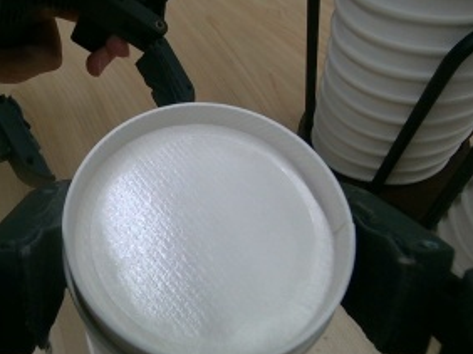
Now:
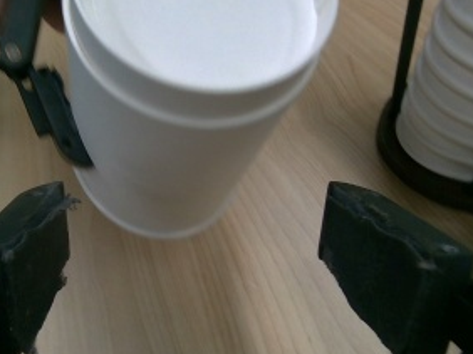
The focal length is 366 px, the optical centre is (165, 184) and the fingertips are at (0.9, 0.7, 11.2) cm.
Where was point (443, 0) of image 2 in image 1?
[336, 9]
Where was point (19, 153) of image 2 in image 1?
out of view
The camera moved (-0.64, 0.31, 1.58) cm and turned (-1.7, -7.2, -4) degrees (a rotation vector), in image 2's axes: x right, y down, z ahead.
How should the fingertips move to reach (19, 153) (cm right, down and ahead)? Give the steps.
In image 1: out of view, so can't triangulate
Depth by eye ≈ 32.4 cm
Right of the camera = (x - centre x) × depth / focal length = (19 - 165) × 32.4 / 366 = -12.9 cm
Down from the camera = (y - centre y) × depth / focal length = (153 - 184) × 32.4 / 366 = -2.7 cm
Offset = (right, down, depth) - fingertips = (-12.9, -2.7, 32.4) - (0.9, 0.7, 11.2) = (-13.8, -3.4, 21.2) cm
If I closed now, would that point be between the fingertips? no
